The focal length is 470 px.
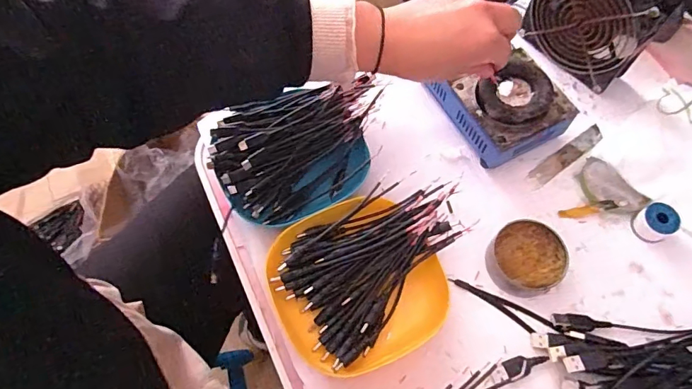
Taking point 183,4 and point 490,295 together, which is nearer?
point 183,4

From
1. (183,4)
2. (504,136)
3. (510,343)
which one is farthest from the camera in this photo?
(504,136)

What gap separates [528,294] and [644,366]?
9.8cm

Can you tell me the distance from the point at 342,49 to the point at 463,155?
0.189 metres

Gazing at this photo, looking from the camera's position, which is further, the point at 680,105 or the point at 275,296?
the point at 680,105

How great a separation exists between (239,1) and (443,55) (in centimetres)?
15.6

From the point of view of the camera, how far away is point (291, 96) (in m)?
0.464

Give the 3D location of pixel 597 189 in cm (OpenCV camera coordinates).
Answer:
(24.7, -0.5, 45.8)

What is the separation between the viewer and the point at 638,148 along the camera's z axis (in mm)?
456

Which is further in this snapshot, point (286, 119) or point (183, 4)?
point (286, 119)

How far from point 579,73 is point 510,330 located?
0.292 metres

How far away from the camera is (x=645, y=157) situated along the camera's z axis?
0.449 metres

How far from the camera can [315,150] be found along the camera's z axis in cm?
44.8

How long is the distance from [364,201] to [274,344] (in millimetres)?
147

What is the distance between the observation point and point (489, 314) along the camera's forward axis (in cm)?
40.7

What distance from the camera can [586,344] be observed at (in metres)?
0.379

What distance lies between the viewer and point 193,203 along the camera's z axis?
1.721 ft

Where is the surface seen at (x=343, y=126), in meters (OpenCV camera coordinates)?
(-0.002, -0.066, 0.453)

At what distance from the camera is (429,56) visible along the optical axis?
362 millimetres

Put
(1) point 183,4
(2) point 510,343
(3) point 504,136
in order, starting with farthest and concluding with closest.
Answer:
1. (3) point 504,136
2. (2) point 510,343
3. (1) point 183,4

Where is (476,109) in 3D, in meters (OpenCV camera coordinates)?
(0.125, -0.081, 0.446)

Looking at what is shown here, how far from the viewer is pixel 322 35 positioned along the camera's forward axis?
340mm

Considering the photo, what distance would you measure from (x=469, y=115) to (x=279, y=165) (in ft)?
0.625
